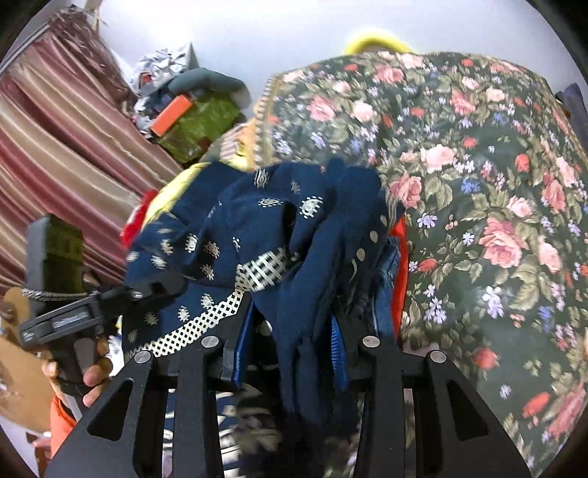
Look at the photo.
1. Order the floral bedspread at <478, 183> and the garment at <256, 228> by distance to the camera: which is closest? Tell me briefly.
the garment
2. Using depth, how far is the garment at <256, 228> from the floral bedspread at <478, 183>? No need to be exact. Answer in a sentence.
I get 0.24 metres.
3. Estimate how far from the lens the spot at <330, 247> is. No need to be exact. Answer in a sentence.
The spot at <330, 247> sits about 0.09 metres away.
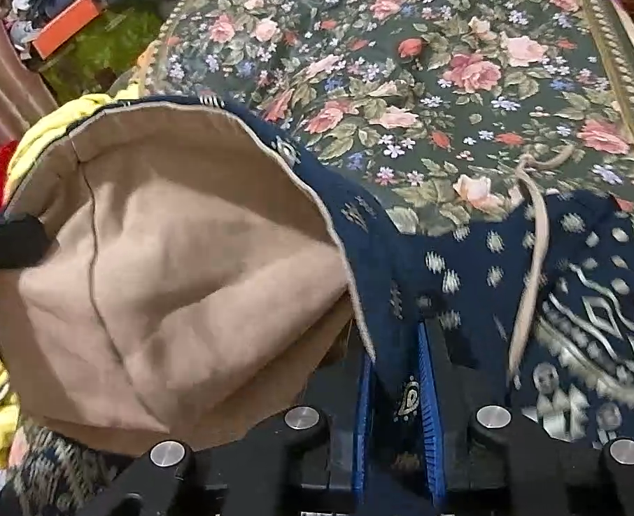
4. Order the spot at <459, 113> and the navy patterned hoodie at <583, 296> by distance to the camera: which is closest? Tell me briefly.
the navy patterned hoodie at <583, 296>
5. Using depth, how far is the navy patterned hoodie at <583, 296> from the floral bedspread at <437, 44>? No need to be exact. Answer in a sentence.
I get 0.35 metres.
6. Estimate how far from the lens the spot at <589, 342> is. No need to be exact. Answer in a sentence.
The spot at <589, 342> sits about 0.17 metres away.
